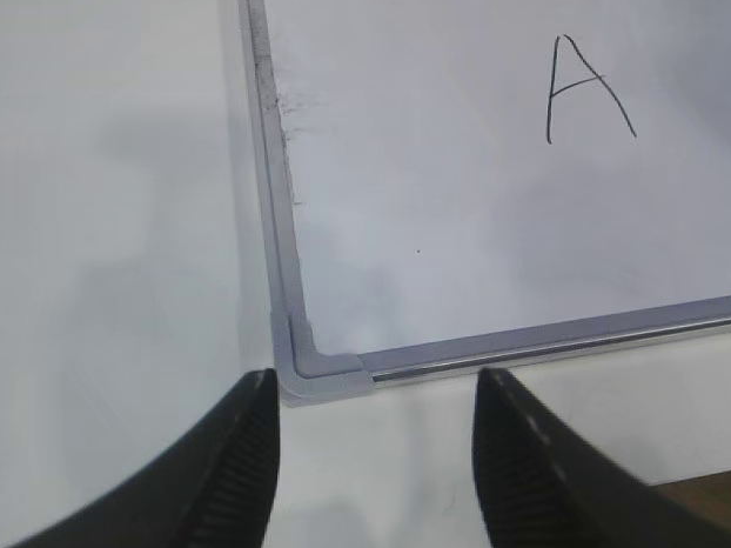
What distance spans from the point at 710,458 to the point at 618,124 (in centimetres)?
20.7

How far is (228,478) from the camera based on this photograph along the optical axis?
83mm

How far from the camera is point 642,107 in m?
0.384

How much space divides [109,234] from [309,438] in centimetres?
16.9

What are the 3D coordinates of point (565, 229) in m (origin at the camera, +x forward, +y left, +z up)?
(0.345, -0.119, 0.026)

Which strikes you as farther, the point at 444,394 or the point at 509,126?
the point at 509,126

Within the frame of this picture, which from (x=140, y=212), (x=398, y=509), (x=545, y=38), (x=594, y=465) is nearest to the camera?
(x=594, y=465)

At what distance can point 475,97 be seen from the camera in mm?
384

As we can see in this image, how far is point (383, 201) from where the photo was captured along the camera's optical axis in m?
0.349

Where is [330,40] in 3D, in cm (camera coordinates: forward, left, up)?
(40.1, 2.4, 16.3)

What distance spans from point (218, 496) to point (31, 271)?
0.310 meters

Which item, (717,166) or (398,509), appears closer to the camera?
(398,509)

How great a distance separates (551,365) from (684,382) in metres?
0.072

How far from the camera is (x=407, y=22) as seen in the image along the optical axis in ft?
1.343

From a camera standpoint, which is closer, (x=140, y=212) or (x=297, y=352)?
(x=297, y=352)

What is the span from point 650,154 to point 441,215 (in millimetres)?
143

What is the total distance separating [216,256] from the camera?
1.116ft

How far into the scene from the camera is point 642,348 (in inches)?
12.75

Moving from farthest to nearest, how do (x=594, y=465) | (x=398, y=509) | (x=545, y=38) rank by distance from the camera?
(x=545, y=38) > (x=398, y=509) > (x=594, y=465)

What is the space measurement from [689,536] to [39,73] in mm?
445

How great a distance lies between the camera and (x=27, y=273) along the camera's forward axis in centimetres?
33.3

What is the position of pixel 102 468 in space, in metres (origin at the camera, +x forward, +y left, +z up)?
(0.292, 0.130, -0.096)

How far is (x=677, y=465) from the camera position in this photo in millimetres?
300
